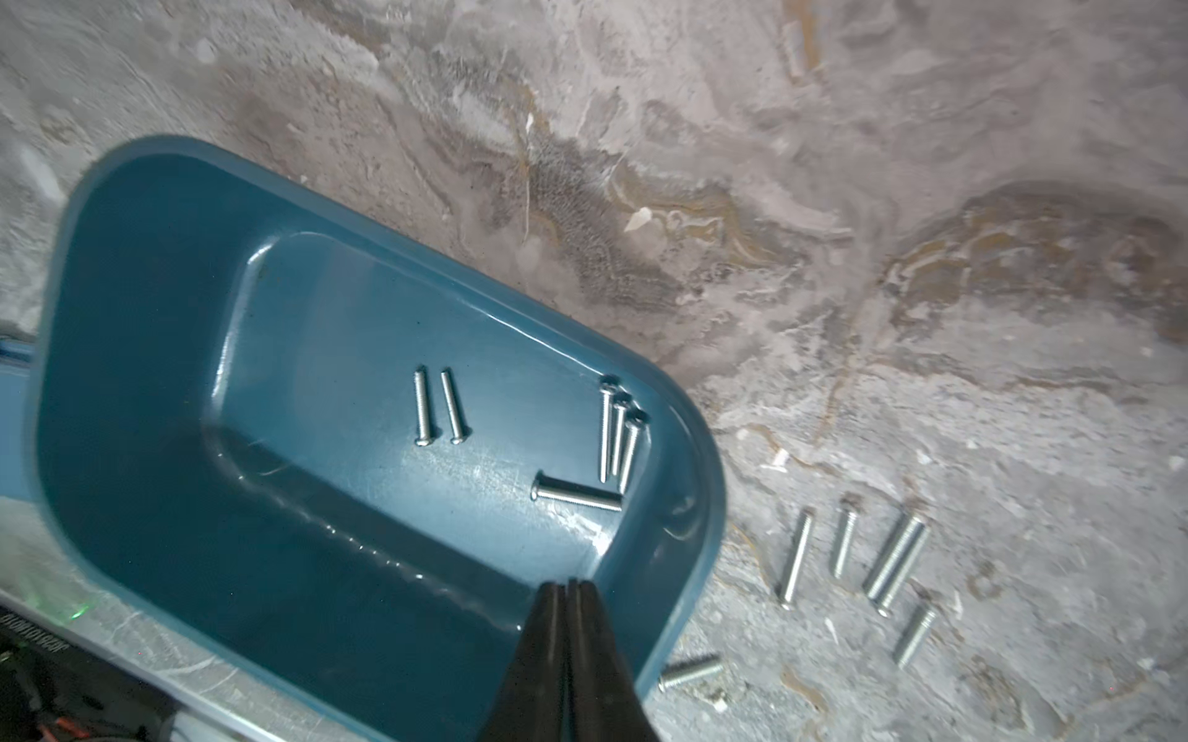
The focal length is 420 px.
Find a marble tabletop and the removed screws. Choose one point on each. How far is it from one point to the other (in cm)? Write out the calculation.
Marble tabletop: at (901, 192), depth ≈ 17.0 cm
Removed screws: at (893, 564), depth ≈ 18.6 cm
Offset in the image plane ≈ 15.0 cm
Depth offset = 18.6 − 17.0 = 1.6 cm
Total distance = √(offset in the image plane² + depth offset²) = √(15.0² + 1.6²) = 15.1 cm
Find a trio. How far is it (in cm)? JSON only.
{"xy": [617, 436], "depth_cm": 19.4}
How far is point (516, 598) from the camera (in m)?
0.213
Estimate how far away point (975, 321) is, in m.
0.173
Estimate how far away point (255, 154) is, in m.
0.202
